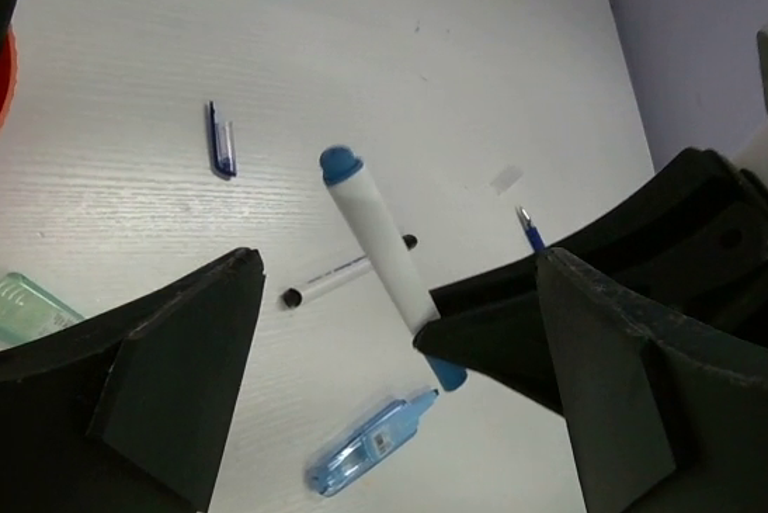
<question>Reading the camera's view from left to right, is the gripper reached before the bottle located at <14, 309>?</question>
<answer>no</answer>
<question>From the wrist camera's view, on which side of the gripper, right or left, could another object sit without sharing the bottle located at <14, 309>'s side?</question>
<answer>right</answer>
